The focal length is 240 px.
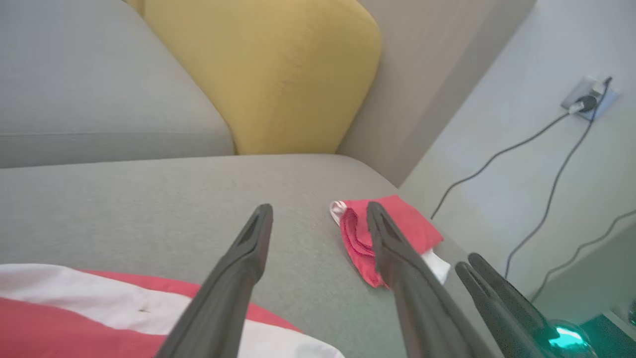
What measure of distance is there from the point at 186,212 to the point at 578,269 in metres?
0.96

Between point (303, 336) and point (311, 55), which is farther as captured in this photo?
point (311, 55)

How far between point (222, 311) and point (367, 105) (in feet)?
2.37

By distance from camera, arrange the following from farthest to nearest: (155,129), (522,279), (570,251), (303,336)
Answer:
(522,279) > (570,251) > (155,129) > (303,336)

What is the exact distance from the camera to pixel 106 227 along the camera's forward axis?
229 millimetres

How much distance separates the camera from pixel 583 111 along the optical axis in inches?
22.78

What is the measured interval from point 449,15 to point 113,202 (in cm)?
73.1

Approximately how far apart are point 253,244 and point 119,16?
1152mm

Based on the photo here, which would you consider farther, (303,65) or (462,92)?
(462,92)

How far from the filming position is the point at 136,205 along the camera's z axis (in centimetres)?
26.3

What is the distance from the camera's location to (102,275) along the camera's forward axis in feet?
0.62

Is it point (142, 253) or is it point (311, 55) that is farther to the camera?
point (311, 55)

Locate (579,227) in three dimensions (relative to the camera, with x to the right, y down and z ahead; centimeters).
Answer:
(70.5, 10.3, 61.9)

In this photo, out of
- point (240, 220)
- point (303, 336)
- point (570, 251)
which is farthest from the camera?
point (570, 251)

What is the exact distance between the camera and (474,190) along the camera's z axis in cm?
77.1

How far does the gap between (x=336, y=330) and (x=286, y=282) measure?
0.231 feet

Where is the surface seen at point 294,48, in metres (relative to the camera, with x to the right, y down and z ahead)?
(-0.046, -0.280, 0.476)

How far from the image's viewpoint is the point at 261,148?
597 millimetres

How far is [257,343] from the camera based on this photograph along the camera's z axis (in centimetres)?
19.0

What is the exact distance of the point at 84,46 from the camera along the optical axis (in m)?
0.51

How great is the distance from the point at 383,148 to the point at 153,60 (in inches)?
26.20

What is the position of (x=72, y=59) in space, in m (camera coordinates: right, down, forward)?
(-0.488, -0.258, 0.452)

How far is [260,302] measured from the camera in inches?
9.15
